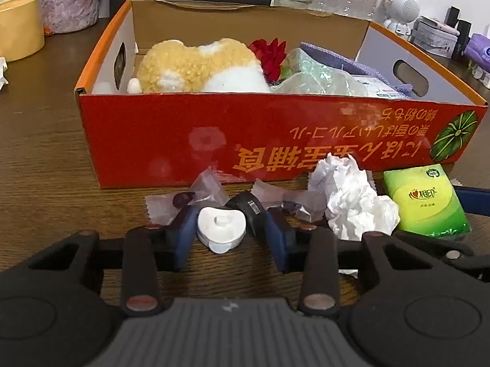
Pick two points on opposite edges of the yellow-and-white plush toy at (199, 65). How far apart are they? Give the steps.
Real size ≈ 10.0 cm
Edge pixels: (138, 66), (260, 65)
Size in the image = √((260 − 138)² + (66 − 65)²) = 122 px
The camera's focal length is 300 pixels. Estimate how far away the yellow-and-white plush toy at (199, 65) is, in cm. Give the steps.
Depth = focal length × real size / size in the image = 300 × 10.0 / 122 = 24.6 cm
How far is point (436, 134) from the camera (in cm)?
20.9
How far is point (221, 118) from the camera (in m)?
0.160
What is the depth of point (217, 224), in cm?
15.8
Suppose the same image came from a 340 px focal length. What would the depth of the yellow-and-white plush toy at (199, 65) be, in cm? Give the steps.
Depth = focal length × real size / size in the image = 340 × 10.0 / 122 = 27.9 cm
